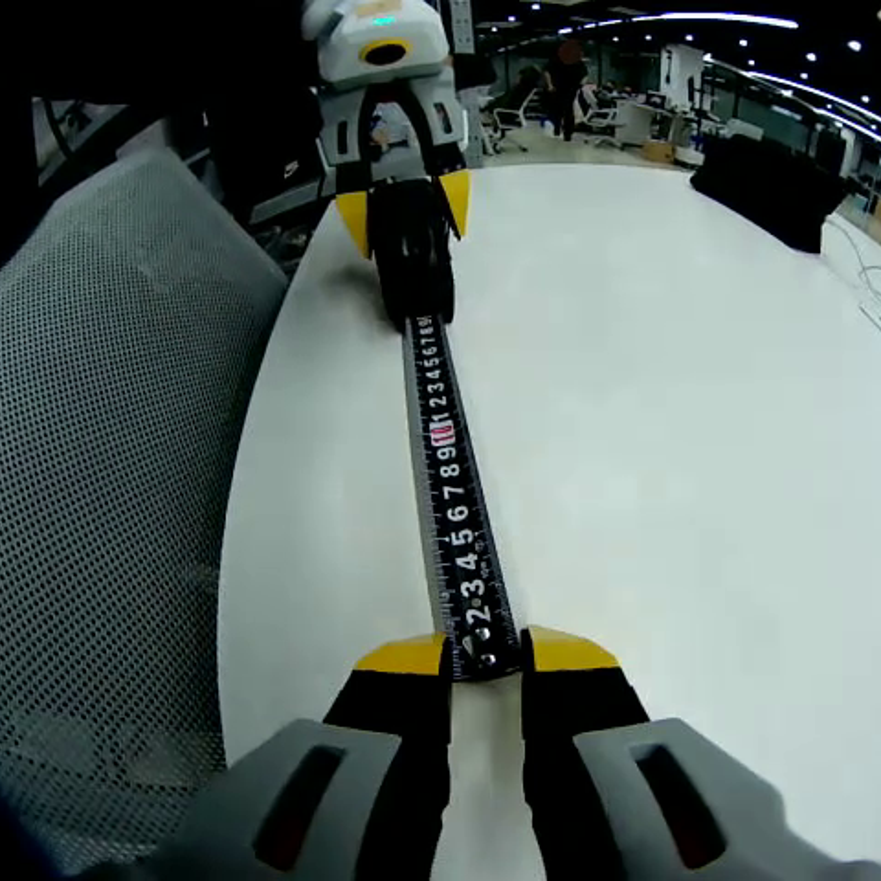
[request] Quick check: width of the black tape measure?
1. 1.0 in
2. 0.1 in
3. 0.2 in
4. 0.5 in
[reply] 1.
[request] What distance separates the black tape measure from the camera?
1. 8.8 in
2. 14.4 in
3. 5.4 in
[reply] 3.
